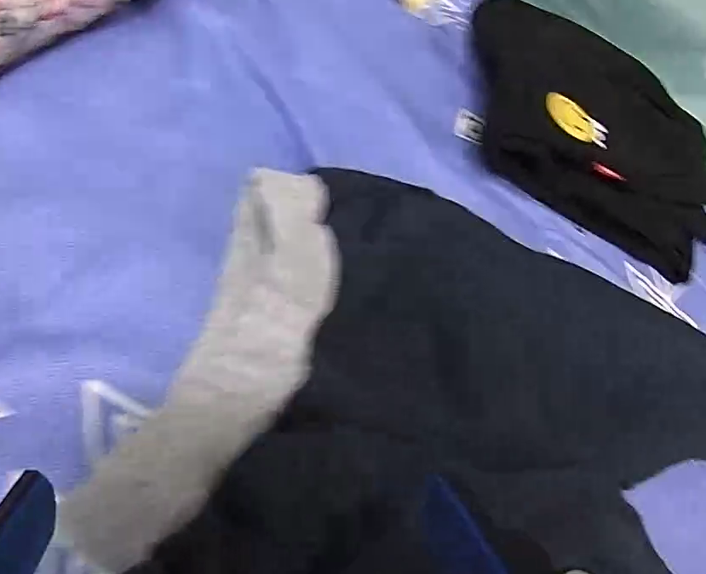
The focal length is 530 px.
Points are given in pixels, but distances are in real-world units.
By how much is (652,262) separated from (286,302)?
35.0 centimetres

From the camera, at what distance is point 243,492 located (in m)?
0.167

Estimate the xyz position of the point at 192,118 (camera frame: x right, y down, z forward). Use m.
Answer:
(-0.097, -0.108, 0.307)

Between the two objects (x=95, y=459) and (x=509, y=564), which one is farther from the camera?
(x=95, y=459)

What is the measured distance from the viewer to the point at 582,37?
0.409m

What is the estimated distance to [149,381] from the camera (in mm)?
205

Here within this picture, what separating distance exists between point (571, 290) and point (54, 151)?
0.323 meters

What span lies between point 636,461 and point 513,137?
0.224 meters

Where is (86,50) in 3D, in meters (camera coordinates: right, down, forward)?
(-0.179, -0.176, 0.311)

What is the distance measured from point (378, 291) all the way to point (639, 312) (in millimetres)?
215

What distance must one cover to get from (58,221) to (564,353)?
284 millimetres

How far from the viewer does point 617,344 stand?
326 mm

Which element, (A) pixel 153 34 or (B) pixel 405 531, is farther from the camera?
(A) pixel 153 34

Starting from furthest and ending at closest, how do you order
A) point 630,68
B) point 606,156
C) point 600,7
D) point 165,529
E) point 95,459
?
point 600,7 → point 630,68 → point 606,156 → point 95,459 → point 165,529

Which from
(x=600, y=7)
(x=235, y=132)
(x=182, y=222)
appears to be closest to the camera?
(x=182, y=222)

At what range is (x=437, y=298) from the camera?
26.2cm

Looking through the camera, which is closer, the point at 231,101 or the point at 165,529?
the point at 165,529

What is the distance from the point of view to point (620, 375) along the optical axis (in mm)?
314

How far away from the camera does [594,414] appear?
0.927 ft

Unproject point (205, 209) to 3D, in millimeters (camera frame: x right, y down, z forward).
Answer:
(-78, -43, 273)

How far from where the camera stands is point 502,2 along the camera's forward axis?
0.423 meters

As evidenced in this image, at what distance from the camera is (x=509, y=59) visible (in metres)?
0.363

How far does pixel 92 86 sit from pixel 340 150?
0.552 feet
